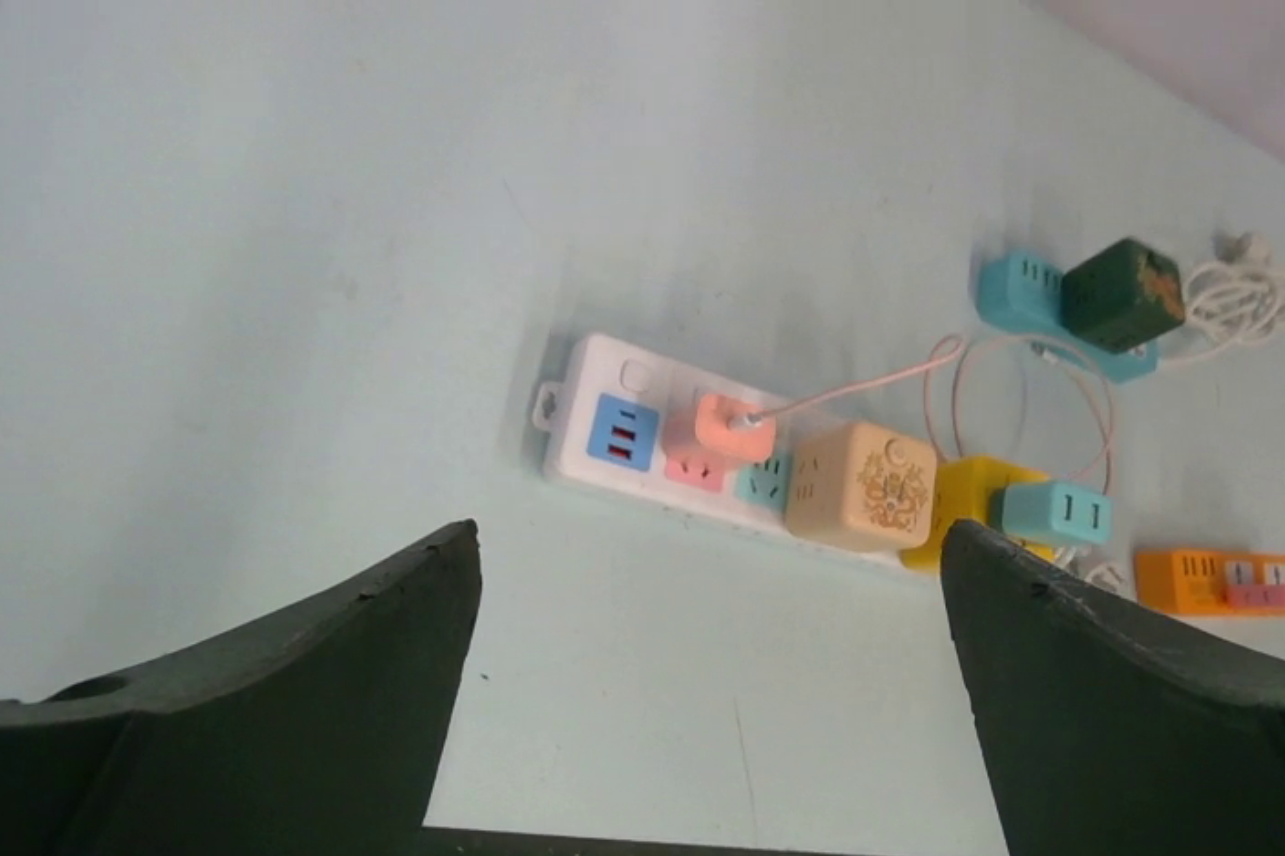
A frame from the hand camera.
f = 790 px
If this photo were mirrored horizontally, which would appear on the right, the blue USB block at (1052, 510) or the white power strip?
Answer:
the white power strip
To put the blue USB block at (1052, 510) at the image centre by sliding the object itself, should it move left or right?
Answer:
left
